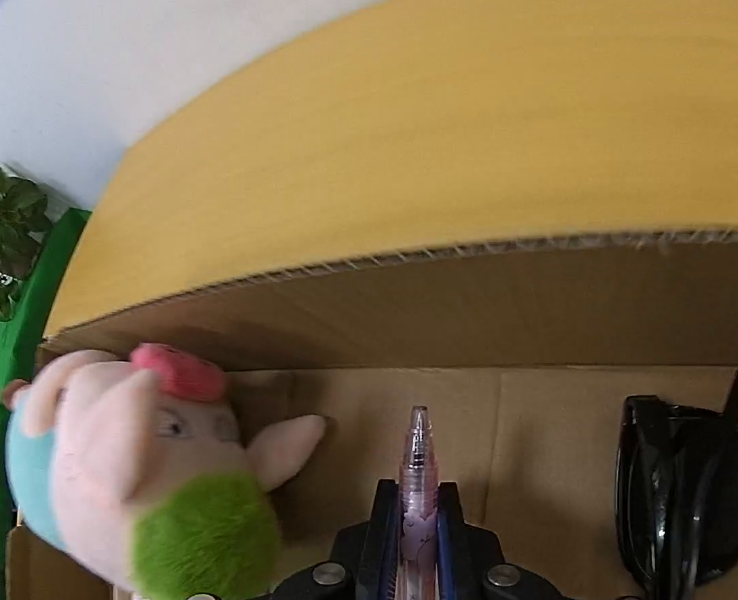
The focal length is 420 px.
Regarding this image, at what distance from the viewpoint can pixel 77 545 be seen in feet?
0.372

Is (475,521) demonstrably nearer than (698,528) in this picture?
No

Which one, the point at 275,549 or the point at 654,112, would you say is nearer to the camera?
the point at 275,549

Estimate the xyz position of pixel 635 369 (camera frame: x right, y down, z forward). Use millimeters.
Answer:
(90, 21, 120)

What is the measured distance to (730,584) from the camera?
7.0 centimetres

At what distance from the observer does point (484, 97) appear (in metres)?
0.234

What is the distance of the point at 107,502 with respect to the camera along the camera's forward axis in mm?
104

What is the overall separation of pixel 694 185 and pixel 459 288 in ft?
0.479

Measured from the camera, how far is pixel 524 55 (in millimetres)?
241

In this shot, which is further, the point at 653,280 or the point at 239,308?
the point at 239,308

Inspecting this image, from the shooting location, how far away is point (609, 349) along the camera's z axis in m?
0.113

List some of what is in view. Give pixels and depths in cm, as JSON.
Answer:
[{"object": "cardboard box", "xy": [482, 299], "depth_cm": 10.0}, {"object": "plush pig", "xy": [143, 482], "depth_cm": 10.7}]

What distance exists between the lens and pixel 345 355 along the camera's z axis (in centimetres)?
15.9

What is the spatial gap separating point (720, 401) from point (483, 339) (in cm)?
8.7

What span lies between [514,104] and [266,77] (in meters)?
0.340

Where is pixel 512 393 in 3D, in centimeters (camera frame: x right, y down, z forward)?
(5.1, 3.2, 13.9)

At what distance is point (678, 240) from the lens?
0.062 metres

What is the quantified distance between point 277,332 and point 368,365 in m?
0.042
